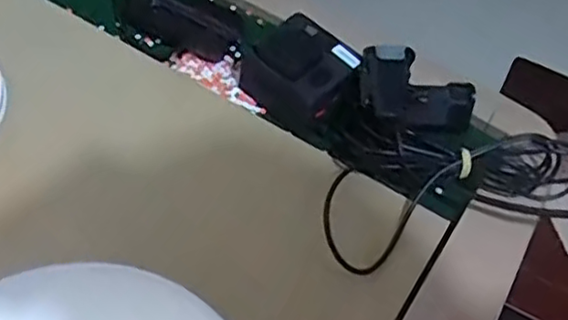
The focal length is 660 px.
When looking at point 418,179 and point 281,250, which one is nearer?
point 418,179

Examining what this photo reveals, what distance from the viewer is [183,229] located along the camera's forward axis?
585mm

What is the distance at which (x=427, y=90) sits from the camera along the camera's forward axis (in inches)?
20.34

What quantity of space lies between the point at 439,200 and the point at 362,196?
0.062 metres

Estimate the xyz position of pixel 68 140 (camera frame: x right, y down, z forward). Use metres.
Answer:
(-0.190, -0.017, 0.580)

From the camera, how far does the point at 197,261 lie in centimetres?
59.0

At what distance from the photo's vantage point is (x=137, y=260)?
60.0 centimetres

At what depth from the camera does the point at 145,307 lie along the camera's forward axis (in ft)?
0.988

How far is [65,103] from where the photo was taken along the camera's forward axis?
577mm

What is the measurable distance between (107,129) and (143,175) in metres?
0.051

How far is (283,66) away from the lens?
50.7 cm

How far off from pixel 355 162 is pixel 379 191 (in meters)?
0.029

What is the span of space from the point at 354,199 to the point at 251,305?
0.165 metres

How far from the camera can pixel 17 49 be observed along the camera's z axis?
0.581 metres

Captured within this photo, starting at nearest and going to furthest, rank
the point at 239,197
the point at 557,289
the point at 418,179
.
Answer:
the point at 418,179, the point at 239,197, the point at 557,289

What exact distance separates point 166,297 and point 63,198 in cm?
33.3

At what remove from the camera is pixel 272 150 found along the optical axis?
1.729 ft

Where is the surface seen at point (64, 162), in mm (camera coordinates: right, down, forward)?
(-195, 2, 583)

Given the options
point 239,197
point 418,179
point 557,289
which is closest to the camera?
point 418,179

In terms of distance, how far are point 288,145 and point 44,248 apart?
24.9cm

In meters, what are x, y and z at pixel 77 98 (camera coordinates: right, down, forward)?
(-0.181, -0.054, 0.575)

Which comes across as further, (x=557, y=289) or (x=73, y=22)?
(x=557, y=289)
